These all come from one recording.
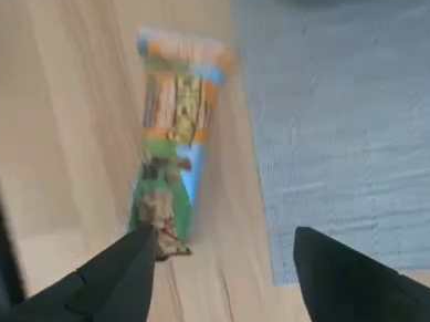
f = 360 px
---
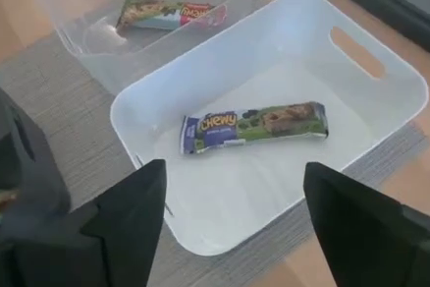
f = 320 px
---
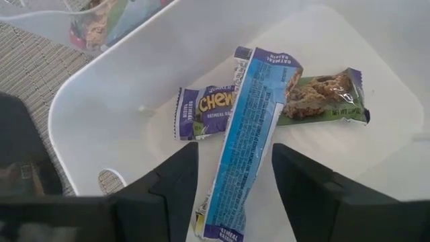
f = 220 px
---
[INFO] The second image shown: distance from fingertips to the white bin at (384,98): 20.4 cm
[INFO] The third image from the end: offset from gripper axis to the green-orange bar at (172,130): left by 2.1 cm / up by 2.0 cm
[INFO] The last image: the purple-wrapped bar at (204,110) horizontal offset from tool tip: left by 1.8 cm
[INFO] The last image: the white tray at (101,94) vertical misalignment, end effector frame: up by 2.8 cm
